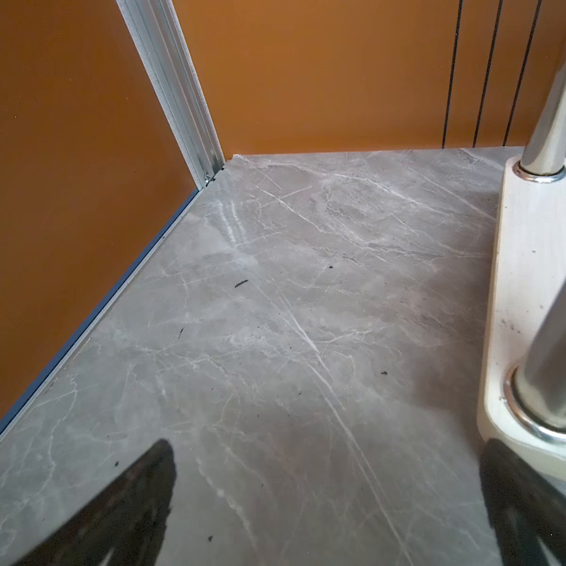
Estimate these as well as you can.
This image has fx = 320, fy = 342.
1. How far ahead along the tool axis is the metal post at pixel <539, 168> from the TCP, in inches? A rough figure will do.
6
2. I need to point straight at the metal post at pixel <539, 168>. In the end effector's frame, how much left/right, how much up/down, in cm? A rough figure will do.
right by 14 / up by 5
